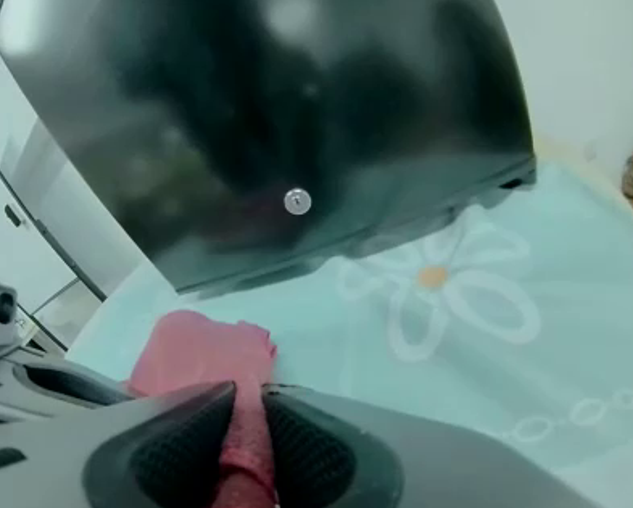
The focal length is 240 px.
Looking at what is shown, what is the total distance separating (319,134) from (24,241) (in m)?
1.371

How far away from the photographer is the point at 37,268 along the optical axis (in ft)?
2.262

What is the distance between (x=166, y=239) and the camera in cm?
22.4

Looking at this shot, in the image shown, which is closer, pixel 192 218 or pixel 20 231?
pixel 192 218

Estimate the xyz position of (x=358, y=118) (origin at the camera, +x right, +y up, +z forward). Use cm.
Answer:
(3.2, 9.2, 16.0)

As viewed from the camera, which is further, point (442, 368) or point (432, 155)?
point (432, 155)

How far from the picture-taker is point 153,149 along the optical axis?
0.167 metres

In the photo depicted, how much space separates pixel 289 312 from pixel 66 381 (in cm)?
17.4

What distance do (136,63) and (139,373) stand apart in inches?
9.17

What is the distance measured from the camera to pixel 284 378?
155 millimetres

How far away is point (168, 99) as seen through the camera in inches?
5.70

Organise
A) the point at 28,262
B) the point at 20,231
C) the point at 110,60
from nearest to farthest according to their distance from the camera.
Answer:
the point at 110,60 → the point at 20,231 → the point at 28,262

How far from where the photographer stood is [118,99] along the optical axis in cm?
13.9

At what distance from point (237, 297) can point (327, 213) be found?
142 mm

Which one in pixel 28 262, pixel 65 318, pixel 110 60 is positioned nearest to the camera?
pixel 110 60

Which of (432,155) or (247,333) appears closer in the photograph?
(247,333)

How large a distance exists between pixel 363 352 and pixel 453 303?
6.3 centimetres

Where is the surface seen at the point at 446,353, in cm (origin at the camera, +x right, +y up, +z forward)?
(7.4, -5.3, 12.7)

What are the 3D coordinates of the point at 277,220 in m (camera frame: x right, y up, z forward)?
(-0.032, 0.029, 0.204)

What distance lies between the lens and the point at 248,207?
197 millimetres

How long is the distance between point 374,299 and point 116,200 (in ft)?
0.878

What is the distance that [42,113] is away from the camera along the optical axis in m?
0.131

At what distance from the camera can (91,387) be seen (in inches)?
3.40
